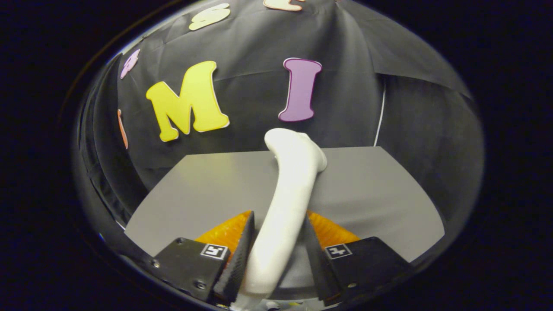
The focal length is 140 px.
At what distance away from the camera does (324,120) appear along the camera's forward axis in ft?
1.604

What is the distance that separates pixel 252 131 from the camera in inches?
19.90

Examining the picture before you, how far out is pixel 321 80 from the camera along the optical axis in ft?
1.327

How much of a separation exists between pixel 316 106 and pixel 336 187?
1.274 feet

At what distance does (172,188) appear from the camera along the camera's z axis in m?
0.198

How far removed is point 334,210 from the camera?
0.145 metres

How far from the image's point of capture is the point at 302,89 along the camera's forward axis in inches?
16.68

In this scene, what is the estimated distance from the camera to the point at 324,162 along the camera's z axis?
8.65 inches

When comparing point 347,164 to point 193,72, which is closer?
point 347,164

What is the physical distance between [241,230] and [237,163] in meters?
0.176

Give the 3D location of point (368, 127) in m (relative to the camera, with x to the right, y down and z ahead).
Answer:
(0.348, -0.136, 0.457)

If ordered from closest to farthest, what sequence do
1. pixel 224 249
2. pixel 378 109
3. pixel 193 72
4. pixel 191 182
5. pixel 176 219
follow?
pixel 224 249
pixel 176 219
pixel 191 182
pixel 193 72
pixel 378 109

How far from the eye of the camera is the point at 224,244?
0.251 ft

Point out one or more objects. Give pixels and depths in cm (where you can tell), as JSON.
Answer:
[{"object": "smooth white plastic garment steamer", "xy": [287, 194]}, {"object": "flat grey table", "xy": [208, 185], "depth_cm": 20.4}]

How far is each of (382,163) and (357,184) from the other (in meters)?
0.098

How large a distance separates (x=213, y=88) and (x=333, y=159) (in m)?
0.460

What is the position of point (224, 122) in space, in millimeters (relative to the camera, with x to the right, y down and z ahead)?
(-204, -148, 468)

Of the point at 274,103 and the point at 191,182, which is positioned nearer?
the point at 191,182
